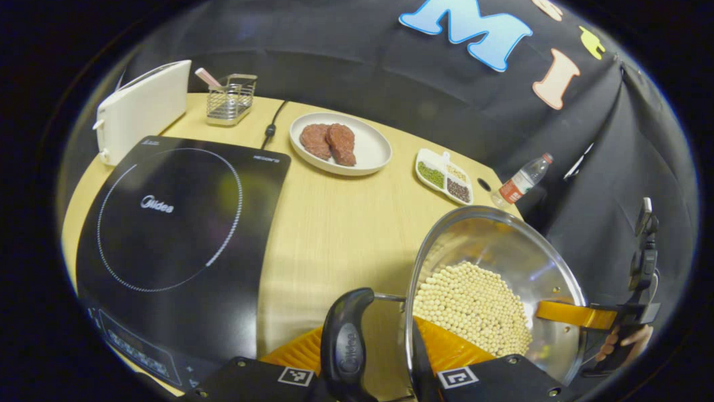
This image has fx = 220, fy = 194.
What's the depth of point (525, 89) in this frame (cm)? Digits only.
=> 46.8
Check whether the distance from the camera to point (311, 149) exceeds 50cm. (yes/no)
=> No.
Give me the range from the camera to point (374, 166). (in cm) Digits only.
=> 42.2
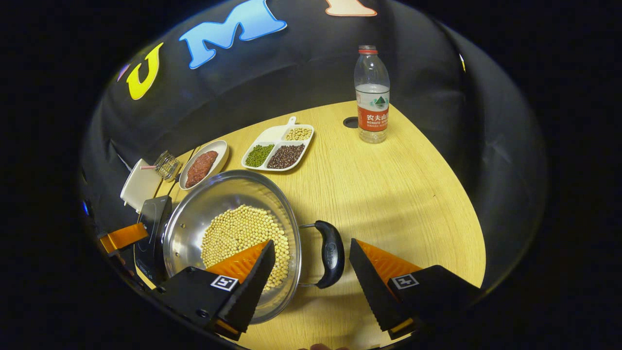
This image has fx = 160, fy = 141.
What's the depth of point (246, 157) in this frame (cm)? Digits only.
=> 36.2
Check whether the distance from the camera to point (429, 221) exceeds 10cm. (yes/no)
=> Yes.
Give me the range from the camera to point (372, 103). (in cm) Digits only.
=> 22.3
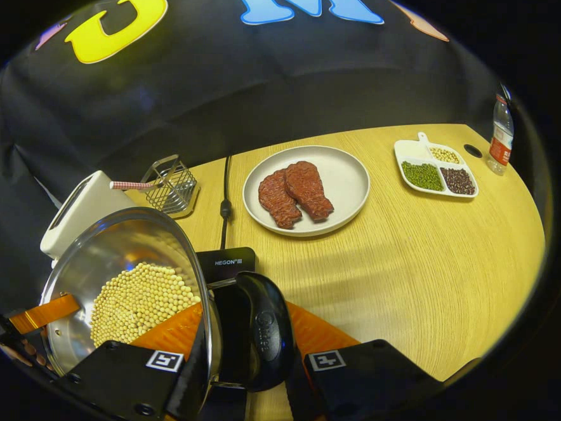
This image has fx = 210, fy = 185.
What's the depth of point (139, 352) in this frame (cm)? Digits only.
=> 5.0
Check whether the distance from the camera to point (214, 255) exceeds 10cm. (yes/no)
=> Yes.
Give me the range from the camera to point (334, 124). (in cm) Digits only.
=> 45.6
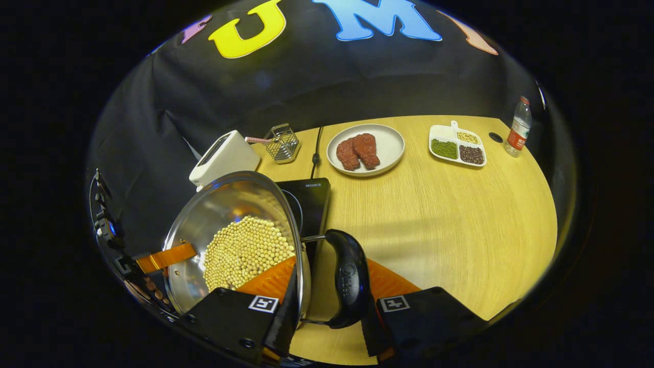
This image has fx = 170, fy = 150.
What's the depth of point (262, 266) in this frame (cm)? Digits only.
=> 17.2
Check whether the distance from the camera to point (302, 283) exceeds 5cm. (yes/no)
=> Yes.
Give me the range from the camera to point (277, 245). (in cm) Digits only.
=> 18.7
